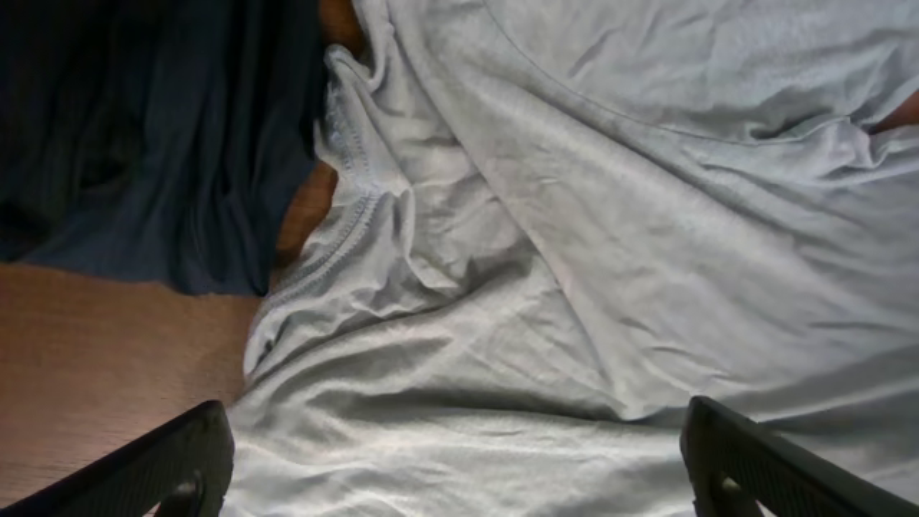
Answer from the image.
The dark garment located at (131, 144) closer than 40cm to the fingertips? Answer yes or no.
yes
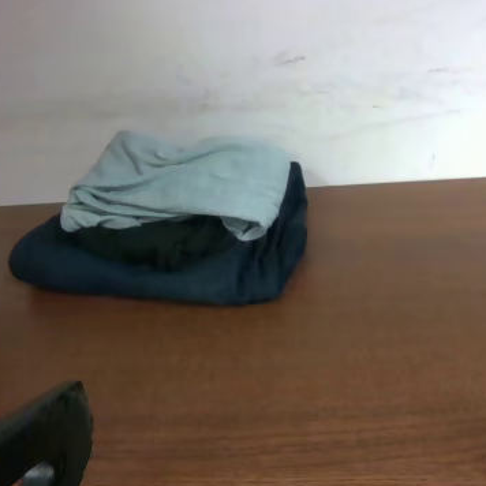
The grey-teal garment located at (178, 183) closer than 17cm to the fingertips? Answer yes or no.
no
